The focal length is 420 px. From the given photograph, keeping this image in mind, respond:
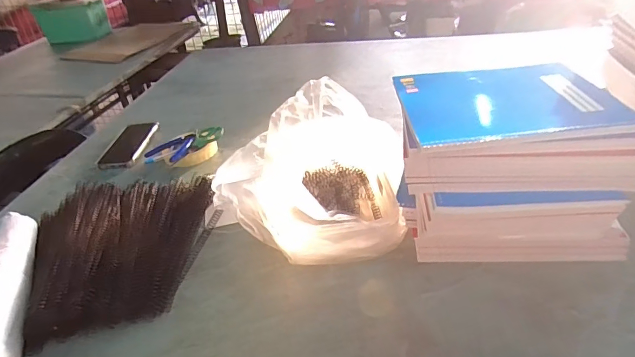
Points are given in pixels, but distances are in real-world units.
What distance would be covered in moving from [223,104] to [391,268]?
0.726 m

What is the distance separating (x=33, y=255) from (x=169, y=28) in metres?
1.902

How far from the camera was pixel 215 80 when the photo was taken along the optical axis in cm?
123.4

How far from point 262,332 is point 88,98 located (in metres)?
1.490

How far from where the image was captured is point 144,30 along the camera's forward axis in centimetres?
227.3

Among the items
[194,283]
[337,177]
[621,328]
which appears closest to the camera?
[621,328]

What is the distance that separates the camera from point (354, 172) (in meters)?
0.709

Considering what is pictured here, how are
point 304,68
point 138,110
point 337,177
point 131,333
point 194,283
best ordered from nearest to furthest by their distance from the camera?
point 131,333 → point 194,283 → point 337,177 → point 138,110 → point 304,68

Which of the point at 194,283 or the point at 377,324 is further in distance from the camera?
the point at 194,283

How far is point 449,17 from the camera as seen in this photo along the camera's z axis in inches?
88.14

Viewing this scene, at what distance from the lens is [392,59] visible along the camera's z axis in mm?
1144

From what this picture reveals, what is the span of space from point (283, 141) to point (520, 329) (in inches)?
16.34

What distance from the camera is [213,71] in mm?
1283

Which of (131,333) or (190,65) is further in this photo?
(190,65)

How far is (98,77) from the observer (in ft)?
6.623

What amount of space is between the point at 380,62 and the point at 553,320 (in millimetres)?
837

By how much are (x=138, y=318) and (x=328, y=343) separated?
0.787ft

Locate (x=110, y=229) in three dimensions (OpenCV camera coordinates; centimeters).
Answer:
(-30.6, 7.5, 61.4)

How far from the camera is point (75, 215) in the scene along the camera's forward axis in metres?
0.642

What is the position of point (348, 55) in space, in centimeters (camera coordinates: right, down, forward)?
(9.2, -36.7, 124.6)

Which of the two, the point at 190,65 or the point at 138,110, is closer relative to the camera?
the point at 138,110

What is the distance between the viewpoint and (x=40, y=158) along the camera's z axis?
1.142 metres

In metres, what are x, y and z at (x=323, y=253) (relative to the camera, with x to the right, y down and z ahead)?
(0.007, 0.098, 0.541)
